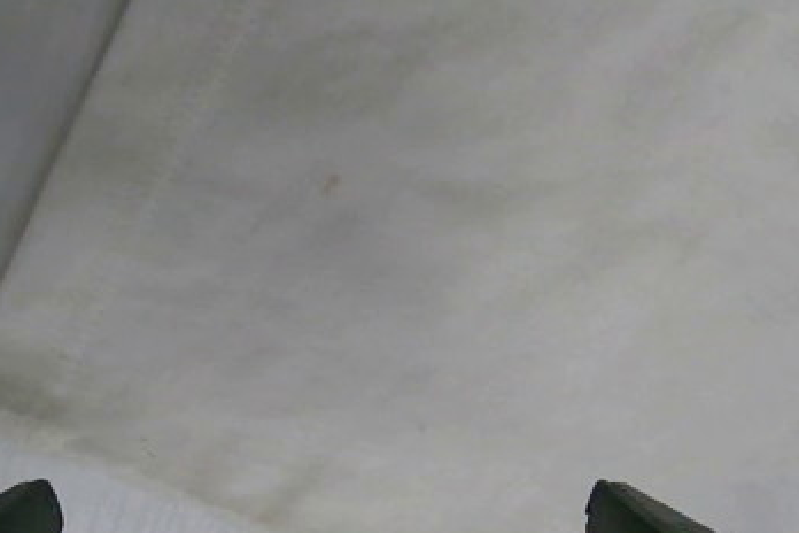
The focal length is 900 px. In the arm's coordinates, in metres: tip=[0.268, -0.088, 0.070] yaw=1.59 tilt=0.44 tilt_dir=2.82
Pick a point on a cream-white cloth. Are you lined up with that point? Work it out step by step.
Cream-white cloth: at (503, 171)
Going straight down, the gripper lands at: (283, 355)
Offset right in the image: about 0.047 m
Offset up in the image: about 0.039 m
Image right, in the arm's axes = (cos(yaw), sin(yaw)) = (cos(1.59), sin(1.59)) = (-0.019, 1.000)
Image up, in the arm's axes = (-sin(yaw), cos(yaw)) = (-1.000, -0.019)
Move = offset right * image right + offset up * image up = 0.047 * (-0.019, 1.000) + 0.039 * (-1.000, -0.019) = (-0.040, 0.046) m
Goal = tip + move = (0.268, -0.088) + (-0.040, 0.046) = (0.228, -0.042) m
Length of the move = sqrt((-0.040)^2 + 0.046^2) = 0.061 m
Lined up (within 0.02 m)? 0.061 >= 0.02, so no
